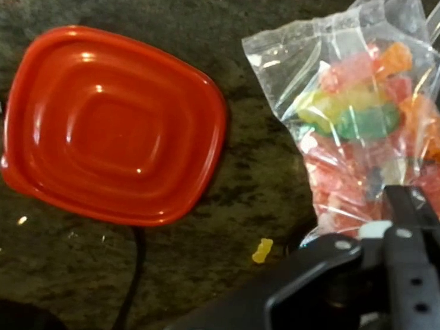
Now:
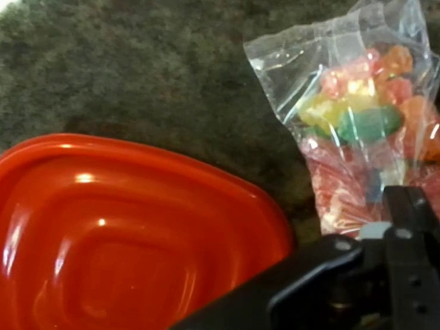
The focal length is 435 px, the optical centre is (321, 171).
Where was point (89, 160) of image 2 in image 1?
[94, 45]
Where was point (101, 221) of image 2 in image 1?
[99, 88]
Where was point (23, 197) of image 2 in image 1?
[49, 69]
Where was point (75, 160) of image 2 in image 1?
[84, 44]
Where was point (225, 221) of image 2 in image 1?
[183, 96]
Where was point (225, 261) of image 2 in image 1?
[182, 124]
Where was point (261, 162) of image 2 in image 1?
[208, 59]
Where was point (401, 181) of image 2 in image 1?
moved
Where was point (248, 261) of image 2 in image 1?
[198, 125]
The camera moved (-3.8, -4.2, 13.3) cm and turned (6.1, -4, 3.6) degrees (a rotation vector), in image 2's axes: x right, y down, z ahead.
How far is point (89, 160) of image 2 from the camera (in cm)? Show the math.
In image 1: (94, 45)
Lens distortion: small
With the camera's turn undone = (94, 45) rotated by (-6.1, 4, -3.6) degrees = (130, 110)
Shift in y = 110 - 160 = -50 px
Pixels from centre = 110 - 171 = -61 px
Depth = (focal length * move down - pixels from centre * move ahead) / shift = (435 * (-4.2) - (-61) * 13.3) / (-50) = (-1827 - (-811.3)) / (-50) = -1015.7 / (-50) = 20.3 cm
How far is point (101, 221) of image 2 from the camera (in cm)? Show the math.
In image 1: (99, 88)
Lens distortion: small
With the camera's turn undone = (99, 88) rotated by (-6.1, 4, -3.6) degrees = (135, 150)
Shift in y = 150 - 221 = -71 px
Pixels from centre = 150 - 171 = -21 px
Depth = (focal length * move down - pixels from centre * move ahead) / shift = (435 * (-4.2) - (-21) * 13.3) / (-71) = (-1827 - (-279.3)) / (-71) = -1547.7 / (-71) = 21.8 cm
